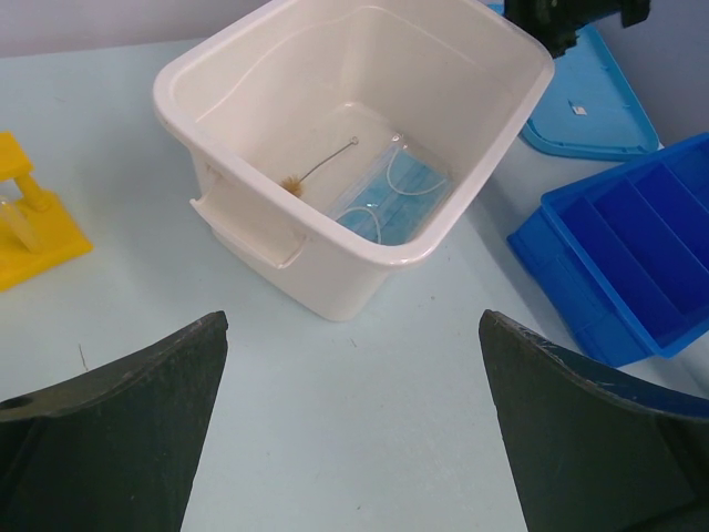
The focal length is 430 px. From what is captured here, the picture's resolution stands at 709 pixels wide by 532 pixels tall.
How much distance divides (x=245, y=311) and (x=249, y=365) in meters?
0.052

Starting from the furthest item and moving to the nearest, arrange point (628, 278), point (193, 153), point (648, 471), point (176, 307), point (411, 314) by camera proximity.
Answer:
1. point (628, 278)
2. point (411, 314)
3. point (176, 307)
4. point (193, 153)
5. point (648, 471)

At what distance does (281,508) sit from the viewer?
0.349m

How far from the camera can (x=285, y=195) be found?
27.6 centimetres

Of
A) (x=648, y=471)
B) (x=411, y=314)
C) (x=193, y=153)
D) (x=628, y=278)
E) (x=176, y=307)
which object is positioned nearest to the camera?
(x=648, y=471)

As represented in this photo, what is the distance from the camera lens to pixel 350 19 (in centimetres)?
47.6

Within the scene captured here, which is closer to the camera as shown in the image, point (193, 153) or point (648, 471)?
point (648, 471)

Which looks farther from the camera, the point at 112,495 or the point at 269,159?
the point at 269,159

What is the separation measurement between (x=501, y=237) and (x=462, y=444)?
0.253 m

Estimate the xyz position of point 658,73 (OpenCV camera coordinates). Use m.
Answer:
(0.523, -0.341, 0.746)

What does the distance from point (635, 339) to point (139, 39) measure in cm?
68.9

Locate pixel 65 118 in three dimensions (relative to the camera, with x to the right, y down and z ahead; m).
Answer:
(-0.326, -0.168, 0.477)

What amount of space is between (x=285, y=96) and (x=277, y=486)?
0.374 m

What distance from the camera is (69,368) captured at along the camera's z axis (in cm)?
36.1

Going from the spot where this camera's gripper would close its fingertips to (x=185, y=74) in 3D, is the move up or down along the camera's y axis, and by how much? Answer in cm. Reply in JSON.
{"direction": "up", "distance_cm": 15.9}

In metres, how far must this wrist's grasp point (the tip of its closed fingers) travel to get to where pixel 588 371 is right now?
0.078

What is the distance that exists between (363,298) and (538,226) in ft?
0.750

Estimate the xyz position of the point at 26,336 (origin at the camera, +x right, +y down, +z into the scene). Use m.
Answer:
(-0.283, 0.057, 0.365)

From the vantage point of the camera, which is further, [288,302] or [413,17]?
[413,17]

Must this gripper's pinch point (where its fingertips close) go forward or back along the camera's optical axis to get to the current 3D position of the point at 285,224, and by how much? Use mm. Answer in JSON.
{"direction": "forward", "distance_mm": 135}

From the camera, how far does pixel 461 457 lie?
0.399 meters

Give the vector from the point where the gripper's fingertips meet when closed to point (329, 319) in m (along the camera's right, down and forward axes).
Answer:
(-0.027, 0.033, 0.283)

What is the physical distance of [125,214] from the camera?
17.24 inches

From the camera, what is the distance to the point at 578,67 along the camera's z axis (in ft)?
2.433

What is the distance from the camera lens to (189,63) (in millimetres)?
315

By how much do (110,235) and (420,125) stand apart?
384 mm

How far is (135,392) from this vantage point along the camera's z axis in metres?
0.088
